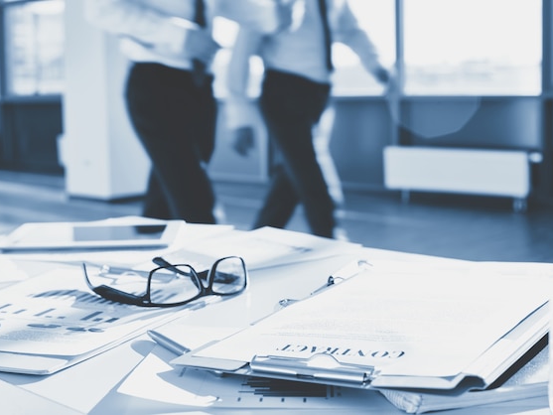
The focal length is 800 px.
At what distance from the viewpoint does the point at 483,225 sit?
193 inches

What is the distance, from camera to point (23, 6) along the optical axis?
8.99 meters

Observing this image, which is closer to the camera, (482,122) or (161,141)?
(161,141)

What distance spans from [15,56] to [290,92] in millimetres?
7295

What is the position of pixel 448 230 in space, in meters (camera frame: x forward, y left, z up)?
(4.74, -1.02, -0.14)

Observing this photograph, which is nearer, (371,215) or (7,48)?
(371,215)

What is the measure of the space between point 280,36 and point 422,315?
2168 mm

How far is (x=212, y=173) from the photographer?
776 cm

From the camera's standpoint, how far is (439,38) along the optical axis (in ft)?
20.1

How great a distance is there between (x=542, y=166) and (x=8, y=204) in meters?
4.04

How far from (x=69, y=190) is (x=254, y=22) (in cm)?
429

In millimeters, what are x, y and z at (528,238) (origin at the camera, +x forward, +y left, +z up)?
(4430, -1400, -174)

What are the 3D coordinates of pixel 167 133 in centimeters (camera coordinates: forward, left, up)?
(239, 33, 22)

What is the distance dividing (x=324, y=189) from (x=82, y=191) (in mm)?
3956

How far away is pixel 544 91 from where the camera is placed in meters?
5.56

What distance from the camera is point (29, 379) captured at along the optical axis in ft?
2.34

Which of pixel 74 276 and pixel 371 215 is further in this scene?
pixel 371 215

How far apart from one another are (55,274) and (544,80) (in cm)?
505

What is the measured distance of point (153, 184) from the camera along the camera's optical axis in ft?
8.39

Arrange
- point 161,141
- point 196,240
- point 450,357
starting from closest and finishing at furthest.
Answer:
point 450,357 → point 196,240 → point 161,141

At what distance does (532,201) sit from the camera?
18.6 feet

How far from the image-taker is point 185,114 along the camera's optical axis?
2420 mm

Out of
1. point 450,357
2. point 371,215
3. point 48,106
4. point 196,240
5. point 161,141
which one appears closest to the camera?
point 450,357
